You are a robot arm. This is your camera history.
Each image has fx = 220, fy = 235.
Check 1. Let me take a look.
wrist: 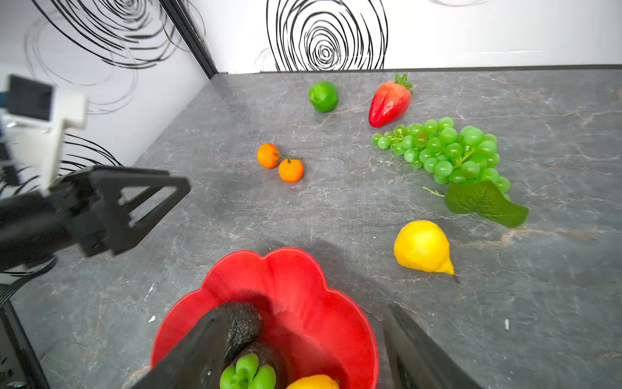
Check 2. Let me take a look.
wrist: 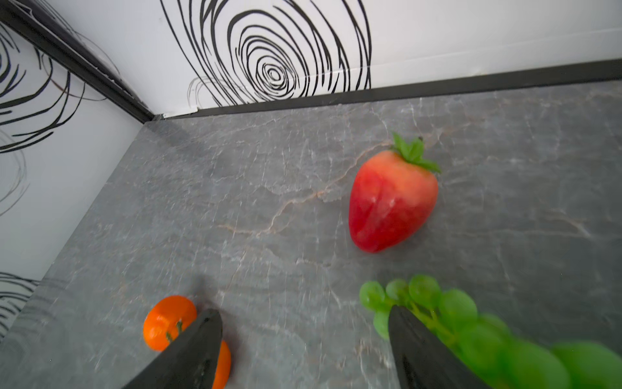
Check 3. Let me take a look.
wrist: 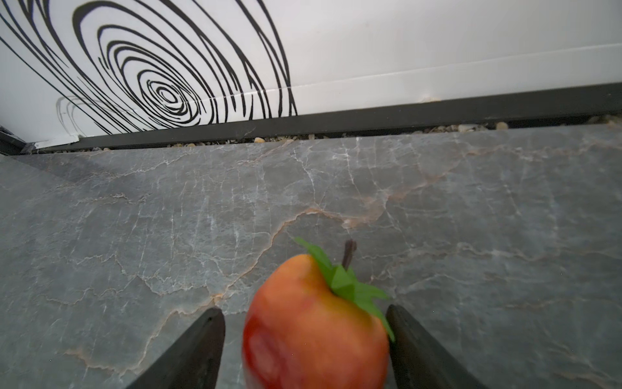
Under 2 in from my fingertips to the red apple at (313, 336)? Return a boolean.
True
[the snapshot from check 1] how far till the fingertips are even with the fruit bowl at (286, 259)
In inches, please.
About 5.4 in.
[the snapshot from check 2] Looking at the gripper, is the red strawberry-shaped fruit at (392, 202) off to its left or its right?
Right.
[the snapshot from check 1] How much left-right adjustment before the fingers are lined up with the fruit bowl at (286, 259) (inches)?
0.7 in left.
